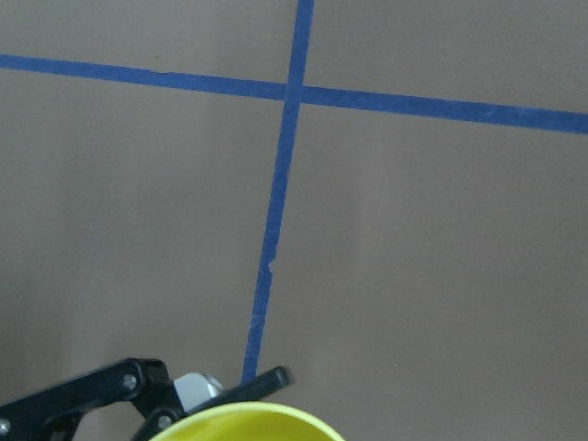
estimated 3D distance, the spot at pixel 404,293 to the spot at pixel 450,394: 0.060 m
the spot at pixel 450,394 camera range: 0.291 m
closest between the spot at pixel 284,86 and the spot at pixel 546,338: The spot at pixel 546,338
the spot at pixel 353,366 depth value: 0.310 m
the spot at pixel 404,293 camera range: 0.296 m
